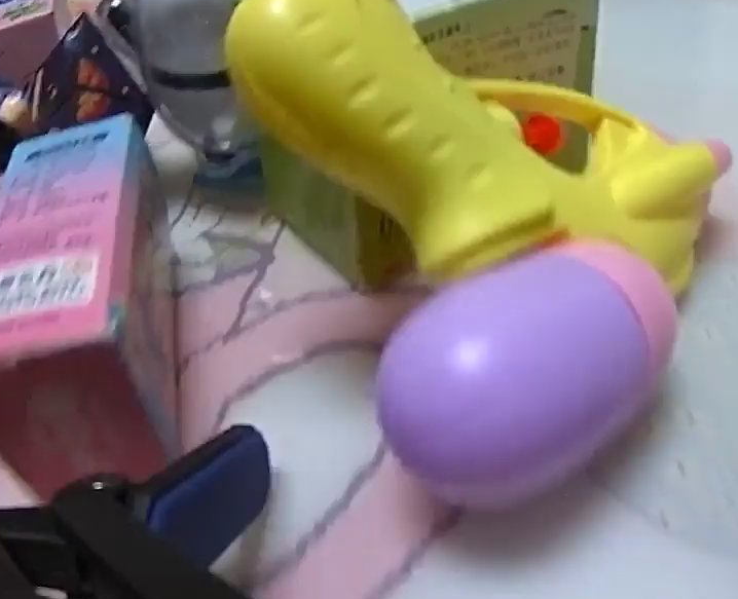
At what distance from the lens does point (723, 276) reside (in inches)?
7.18

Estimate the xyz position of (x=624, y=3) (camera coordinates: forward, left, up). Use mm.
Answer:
(324, -115, 138)

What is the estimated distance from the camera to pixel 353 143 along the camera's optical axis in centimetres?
12.3

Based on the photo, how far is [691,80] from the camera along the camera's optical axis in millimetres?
263

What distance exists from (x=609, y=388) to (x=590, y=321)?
1.2cm

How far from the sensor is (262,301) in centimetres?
19.4

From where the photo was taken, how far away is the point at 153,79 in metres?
0.199

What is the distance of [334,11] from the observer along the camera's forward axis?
0.376ft

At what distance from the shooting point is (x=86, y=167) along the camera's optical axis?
15.8 centimetres

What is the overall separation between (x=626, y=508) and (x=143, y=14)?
0.548 feet

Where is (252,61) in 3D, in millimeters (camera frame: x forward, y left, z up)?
(116, 19, 37)

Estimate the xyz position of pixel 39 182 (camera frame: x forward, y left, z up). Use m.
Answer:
(0.156, 0.073, 0.024)

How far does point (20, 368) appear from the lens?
0.121 metres

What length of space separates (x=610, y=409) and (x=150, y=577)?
80 mm

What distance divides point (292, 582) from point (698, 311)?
0.113 meters

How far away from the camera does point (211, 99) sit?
19.8 cm

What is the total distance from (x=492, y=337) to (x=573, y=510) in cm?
4.5
